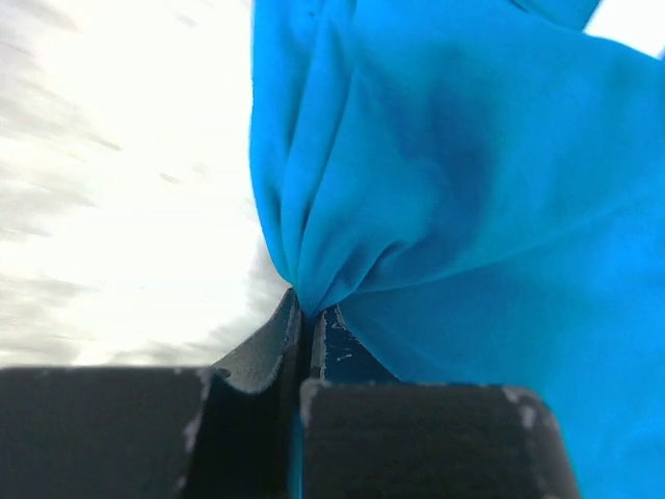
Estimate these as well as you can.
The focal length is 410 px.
(1) Can you tell how far the soft teal-blue cloth t-shirt at (x=468, y=187) is from the camera? Report lengths in inches. Reply in plain English.
Solution: The soft teal-blue cloth t-shirt at (x=468, y=187) has a depth from the camera of 5.6 inches.
(2) Point (x=524, y=266) is how far from the camera? Report lengths in inches. Reply in plain English.
Solution: The distance between the lens and point (x=524, y=266) is 6.1 inches.
(3) How far is point (x=502, y=264) from me, looking through this camera? Report lengths in inches. Reply in plain English.
Solution: From the lens, point (x=502, y=264) is about 6.1 inches away.
(4) Which is the closer of the two, point (x=621, y=325) or point (x=374, y=101)? Reply in plain English.
Solution: Of the two, point (x=621, y=325) and point (x=374, y=101), the one nearest the camera is point (x=374, y=101).
